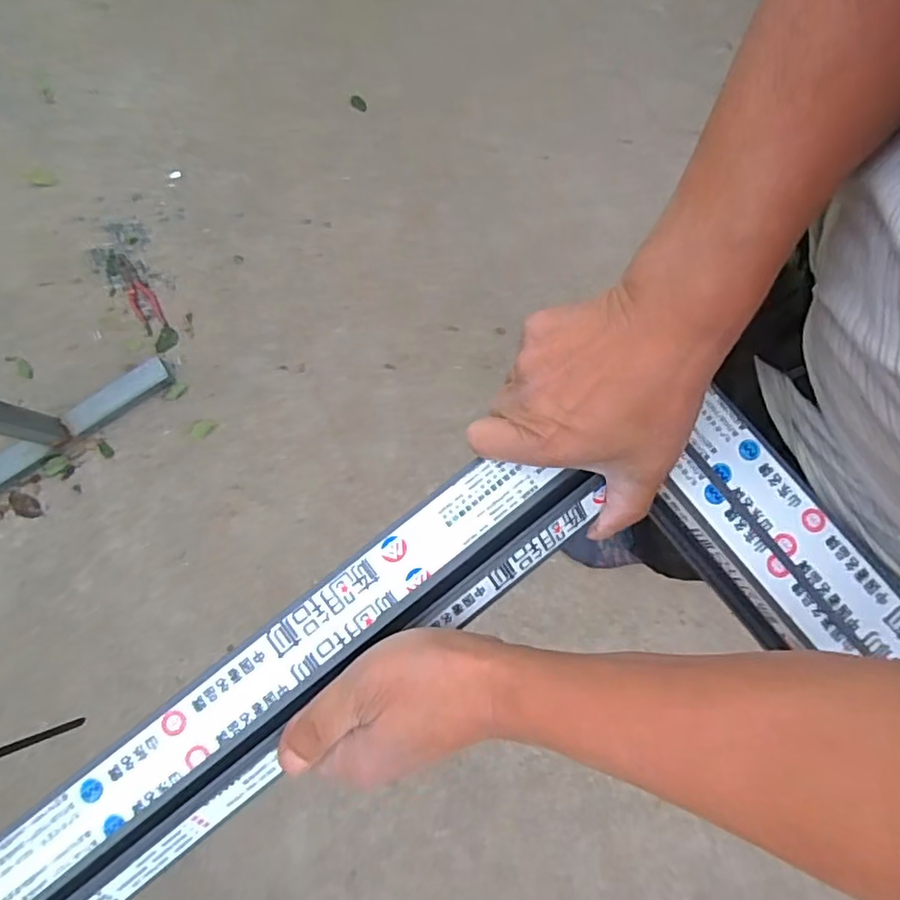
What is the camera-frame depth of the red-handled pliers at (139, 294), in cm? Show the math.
Opposite edges: (120, 253), (162, 327)
True span across the line of sight ≈ 19.1 cm
Apparent span = sqrt((162 - 120)^2 + (327 - 253)^2) = 85 px
Focal length ≈ 610 px
Distance from the camera = focal length * true span / apparent span = 610 * 19.1 / 85 = 137.1 cm
